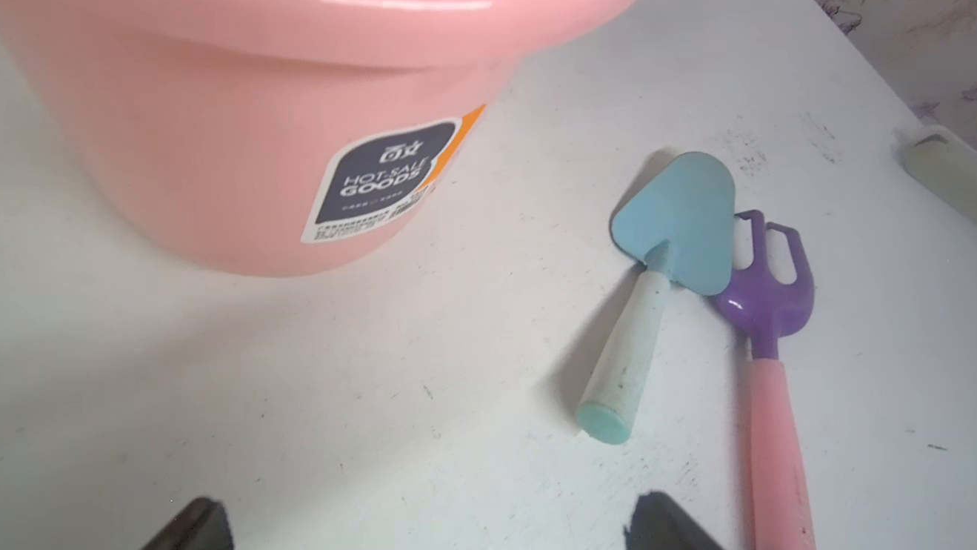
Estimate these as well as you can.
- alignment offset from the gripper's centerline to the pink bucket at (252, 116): left: 4.1 cm; up: 5.9 cm
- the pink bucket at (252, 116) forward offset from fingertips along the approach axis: 5.1 cm
